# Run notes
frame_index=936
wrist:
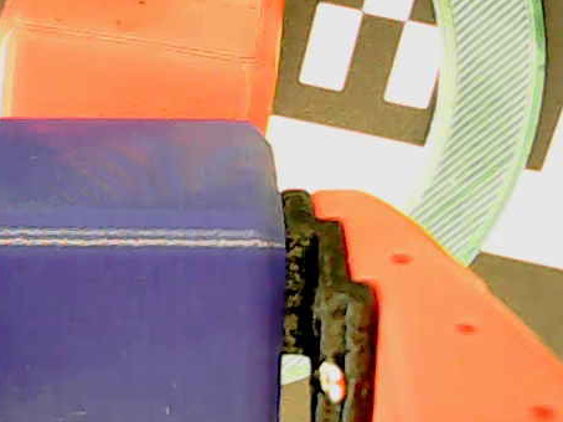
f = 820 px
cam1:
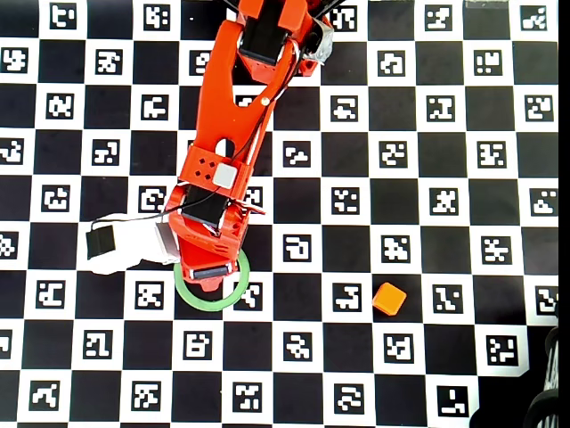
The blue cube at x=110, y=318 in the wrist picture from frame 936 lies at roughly 9.8 cm from the camera.
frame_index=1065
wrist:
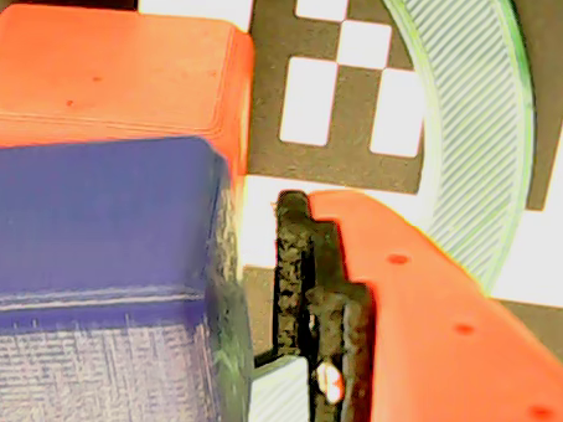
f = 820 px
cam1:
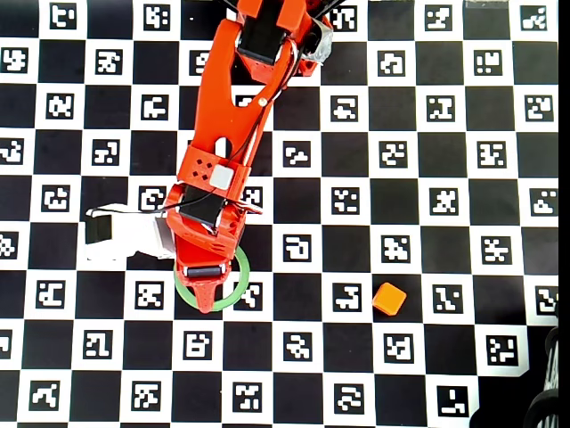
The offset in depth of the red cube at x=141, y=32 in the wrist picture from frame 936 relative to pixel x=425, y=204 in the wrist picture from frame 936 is -4.5 cm.
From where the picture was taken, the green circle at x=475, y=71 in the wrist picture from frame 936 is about 18.0 cm away.
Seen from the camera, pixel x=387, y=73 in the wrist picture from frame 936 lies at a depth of 18.3 cm.
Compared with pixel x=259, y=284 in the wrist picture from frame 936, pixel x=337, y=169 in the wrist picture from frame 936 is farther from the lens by 9.2 cm.
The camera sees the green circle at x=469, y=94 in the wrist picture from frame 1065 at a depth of 20.2 cm.
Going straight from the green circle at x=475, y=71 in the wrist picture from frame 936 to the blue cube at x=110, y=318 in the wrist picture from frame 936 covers 11.3 cm.
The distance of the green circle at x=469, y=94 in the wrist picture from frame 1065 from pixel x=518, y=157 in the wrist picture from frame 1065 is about 2.1 cm.
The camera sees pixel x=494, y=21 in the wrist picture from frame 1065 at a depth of 19.4 cm.
